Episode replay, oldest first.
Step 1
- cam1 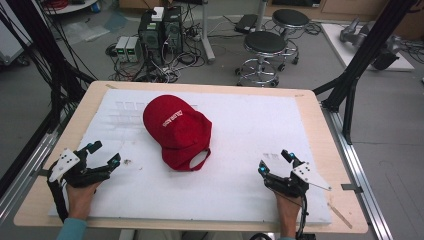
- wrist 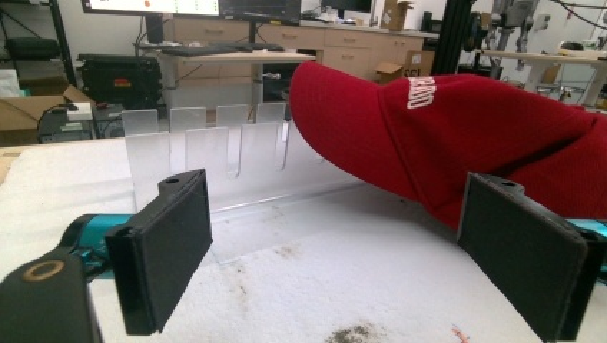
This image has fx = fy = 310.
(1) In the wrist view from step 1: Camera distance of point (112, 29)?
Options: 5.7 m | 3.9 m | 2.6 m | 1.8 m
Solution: 2.6 m
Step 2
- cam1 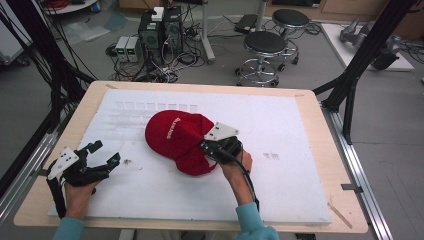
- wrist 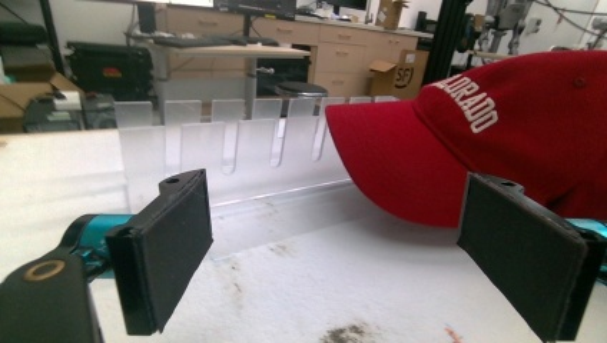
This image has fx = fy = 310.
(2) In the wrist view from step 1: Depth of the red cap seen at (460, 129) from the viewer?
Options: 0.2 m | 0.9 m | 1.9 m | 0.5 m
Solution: 0.2 m
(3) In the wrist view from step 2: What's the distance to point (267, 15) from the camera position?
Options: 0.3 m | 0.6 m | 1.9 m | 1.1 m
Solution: 1.9 m
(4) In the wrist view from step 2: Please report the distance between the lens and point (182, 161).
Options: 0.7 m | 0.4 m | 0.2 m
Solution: 0.2 m
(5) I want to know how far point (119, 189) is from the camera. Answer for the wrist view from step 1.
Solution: 0.3 m
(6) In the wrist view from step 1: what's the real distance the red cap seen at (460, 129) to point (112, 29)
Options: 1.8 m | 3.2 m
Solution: 3.2 m
